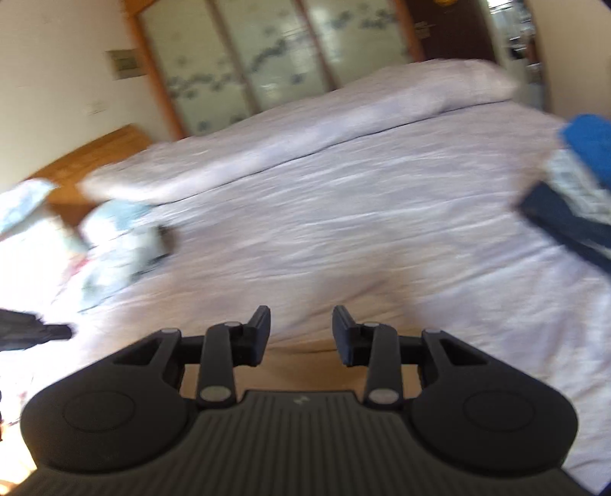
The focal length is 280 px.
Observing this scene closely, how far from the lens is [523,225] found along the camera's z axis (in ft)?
0.941

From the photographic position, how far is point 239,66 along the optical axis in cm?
190.9

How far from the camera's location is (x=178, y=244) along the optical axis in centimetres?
64.4

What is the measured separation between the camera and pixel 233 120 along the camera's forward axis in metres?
2.166

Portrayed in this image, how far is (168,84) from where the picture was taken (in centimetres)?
200.4

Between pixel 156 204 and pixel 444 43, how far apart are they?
2.320m

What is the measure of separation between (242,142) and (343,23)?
4.785 ft

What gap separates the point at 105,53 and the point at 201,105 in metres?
0.992

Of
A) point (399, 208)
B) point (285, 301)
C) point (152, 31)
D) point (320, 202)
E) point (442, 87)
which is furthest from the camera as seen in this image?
point (152, 31)

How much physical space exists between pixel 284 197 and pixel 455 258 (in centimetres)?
42.6

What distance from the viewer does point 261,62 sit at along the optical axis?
73.93 inches

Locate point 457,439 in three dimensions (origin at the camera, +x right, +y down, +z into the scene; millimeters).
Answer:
(30, 37, 39)

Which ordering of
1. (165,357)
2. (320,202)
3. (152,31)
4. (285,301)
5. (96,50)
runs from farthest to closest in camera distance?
(152,31)
(96,50)
(320,202)
(285,301)
(165,357)

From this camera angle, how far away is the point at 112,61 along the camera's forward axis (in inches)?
59.53

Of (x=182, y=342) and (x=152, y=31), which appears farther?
(x=152, y=31)

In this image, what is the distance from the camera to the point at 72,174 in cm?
112.8

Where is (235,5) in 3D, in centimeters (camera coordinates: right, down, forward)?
(-49.5, -188.0, 159.8)

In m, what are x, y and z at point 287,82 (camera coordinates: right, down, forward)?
(-0.091, -1.261, 1.957)

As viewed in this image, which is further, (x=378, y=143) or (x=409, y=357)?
(x=378, y=143)

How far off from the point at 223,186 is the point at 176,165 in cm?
45.7

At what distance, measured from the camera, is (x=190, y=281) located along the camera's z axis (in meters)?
0.477

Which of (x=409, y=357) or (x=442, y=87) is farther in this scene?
(x=442, y=87)

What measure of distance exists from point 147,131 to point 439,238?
2.253 metres
